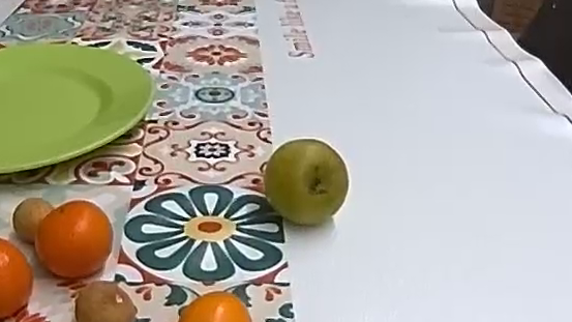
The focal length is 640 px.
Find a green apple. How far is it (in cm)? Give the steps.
Position in the image: (306, 179)
Edge pixels: (275, 149), (337, 211)
Size in pixels = sqrt((337 - 275)**2 + (211 - 149)**2) = 88 px
Physical size ~ 4.9 cm
Depth = focal length * physical size / size in pixels = 640 * 4.9 / 88 = 35.6 cm
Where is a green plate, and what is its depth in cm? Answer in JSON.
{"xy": [31, 105], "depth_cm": 48.7}
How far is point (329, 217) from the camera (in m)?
0.36
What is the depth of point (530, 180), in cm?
42.4
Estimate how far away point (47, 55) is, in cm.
54.7
